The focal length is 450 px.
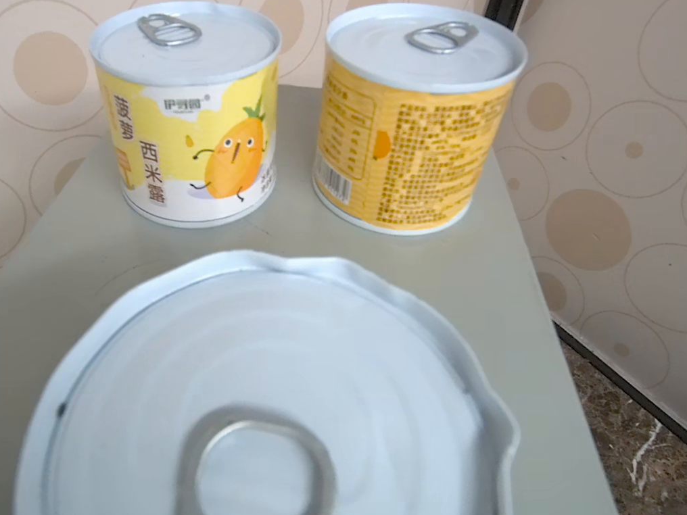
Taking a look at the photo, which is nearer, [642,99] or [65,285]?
[65,285]

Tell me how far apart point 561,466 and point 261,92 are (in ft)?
0.489

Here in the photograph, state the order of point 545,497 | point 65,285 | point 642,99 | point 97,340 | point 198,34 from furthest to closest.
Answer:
point 642,99, point 198,34, point 65,285, point 545,497, point 97,340

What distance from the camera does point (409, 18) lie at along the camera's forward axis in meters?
0.209

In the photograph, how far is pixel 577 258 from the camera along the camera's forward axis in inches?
27.09

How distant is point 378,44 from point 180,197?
97 mm

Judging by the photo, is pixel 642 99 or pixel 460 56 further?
pixel 642 99

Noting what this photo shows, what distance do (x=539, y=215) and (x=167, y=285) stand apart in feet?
2.301

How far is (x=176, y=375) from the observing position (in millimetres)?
71

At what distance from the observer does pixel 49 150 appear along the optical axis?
38.3 centimetres

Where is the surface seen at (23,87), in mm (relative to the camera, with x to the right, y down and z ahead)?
(-268, -134, 339)

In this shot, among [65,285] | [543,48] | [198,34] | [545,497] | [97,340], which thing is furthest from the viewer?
[543,48]

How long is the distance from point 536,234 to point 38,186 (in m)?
0.656

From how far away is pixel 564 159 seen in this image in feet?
2.156

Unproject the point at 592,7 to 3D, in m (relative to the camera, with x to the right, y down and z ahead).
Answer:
(0.272, -0.264, 0.574)

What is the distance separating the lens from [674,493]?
1.739ft

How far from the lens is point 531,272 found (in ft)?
0.644

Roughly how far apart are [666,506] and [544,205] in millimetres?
353

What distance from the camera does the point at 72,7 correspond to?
0.332 m

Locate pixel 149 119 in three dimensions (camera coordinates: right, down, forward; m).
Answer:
(-0.071, -0.047, 0.156)

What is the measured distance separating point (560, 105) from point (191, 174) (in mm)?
588

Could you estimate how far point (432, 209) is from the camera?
19.6 cm

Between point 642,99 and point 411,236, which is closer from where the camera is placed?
point 411,236
